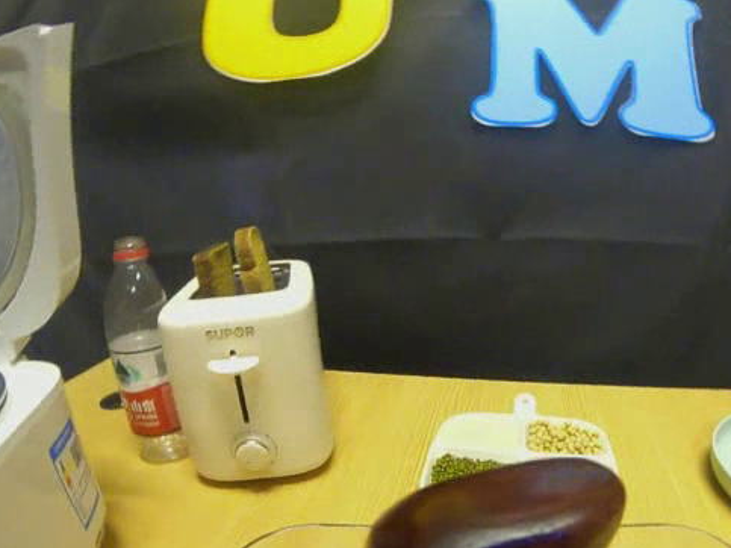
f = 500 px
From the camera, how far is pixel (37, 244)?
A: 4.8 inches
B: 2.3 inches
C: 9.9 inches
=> C
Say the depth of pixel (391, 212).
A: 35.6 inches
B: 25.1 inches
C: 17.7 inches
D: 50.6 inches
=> B
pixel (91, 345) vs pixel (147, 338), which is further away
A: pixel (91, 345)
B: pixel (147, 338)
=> A
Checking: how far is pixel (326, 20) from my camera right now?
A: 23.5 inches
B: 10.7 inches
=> A
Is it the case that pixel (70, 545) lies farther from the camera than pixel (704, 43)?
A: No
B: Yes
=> A
